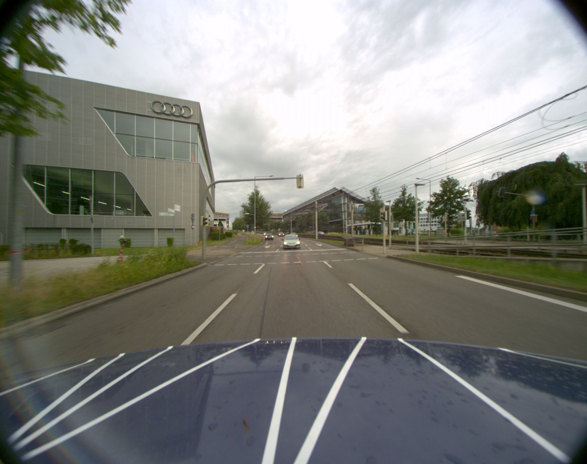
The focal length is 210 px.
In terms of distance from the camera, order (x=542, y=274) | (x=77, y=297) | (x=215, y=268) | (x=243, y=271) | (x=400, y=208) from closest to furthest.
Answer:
(x=77, y=297)
(x=542, y=274)
(x=243, y=271)
(x=215, y=268)
(x=400, y=208)

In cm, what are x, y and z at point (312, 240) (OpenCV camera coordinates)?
(326, 113, 3777)

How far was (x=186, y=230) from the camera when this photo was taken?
108ft

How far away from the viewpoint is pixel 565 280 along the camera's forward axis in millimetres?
5278

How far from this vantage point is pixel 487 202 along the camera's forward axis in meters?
30.0

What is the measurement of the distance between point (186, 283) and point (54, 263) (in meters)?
10.4

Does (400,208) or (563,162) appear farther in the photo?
(400,208)

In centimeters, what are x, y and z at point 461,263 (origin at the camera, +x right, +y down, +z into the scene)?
(658, 116, 814)

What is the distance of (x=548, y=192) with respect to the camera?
23.9 meters

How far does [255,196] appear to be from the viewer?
34625 millimetres

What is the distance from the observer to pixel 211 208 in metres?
60.8

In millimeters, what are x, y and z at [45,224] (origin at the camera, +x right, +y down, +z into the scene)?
(-33441, -1300, 27662)

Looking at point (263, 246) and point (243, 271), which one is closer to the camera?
point (243, 271)

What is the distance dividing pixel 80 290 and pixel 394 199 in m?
49.4

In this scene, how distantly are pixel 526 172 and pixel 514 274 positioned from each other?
3165cm

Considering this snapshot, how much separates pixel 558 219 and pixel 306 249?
2775 cm

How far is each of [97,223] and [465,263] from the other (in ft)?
134

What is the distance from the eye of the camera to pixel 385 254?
1340 cm

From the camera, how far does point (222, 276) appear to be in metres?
8.75

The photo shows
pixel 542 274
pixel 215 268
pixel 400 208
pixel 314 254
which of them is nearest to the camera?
pixel 542 274

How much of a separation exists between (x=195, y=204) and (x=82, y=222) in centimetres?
1474

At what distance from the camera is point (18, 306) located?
425 cm
